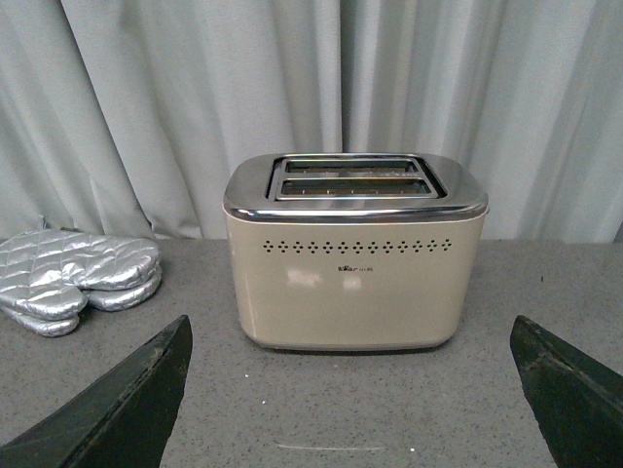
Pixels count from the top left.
Question: How far would I have to move to get from the spot at (128, 397) to the toaster at pixel (355, 257) in a straight line, in cm?
Answer: approximately 28.8 centimeters

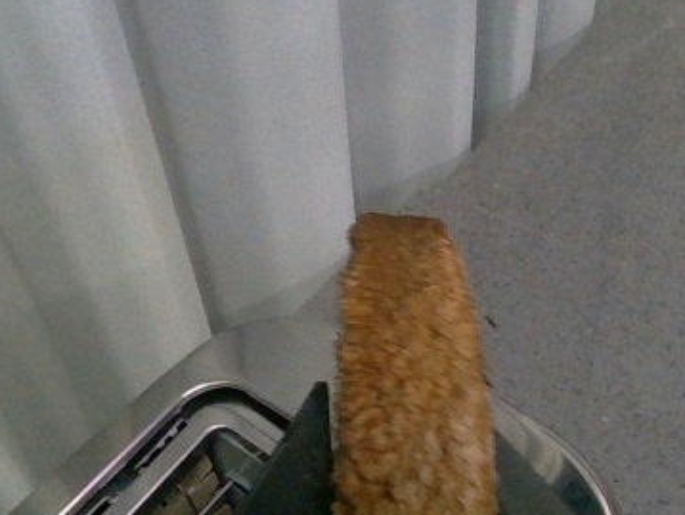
Question: How far would I have to move to get from the bread at pixel (414, 416) to the spot at (182, 313) in a straight line, in cm?
Answer: approximately 35.2 centimeters

